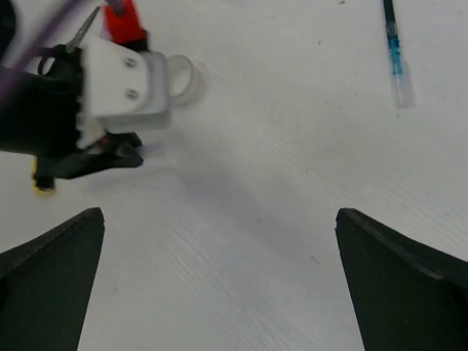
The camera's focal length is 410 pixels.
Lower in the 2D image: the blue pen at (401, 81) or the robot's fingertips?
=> The robot's fingertips are lower in the 2D image.
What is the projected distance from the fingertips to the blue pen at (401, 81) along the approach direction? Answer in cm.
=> Around 21.0 cm to go.
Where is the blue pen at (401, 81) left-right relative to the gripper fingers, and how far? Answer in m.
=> Just about 0.166 m to the right.
